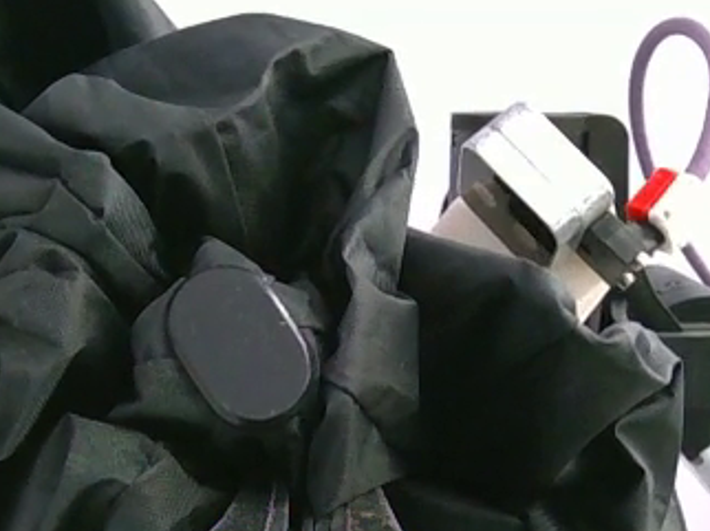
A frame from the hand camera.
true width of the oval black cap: 1.7 cm
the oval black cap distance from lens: 12.4 cm
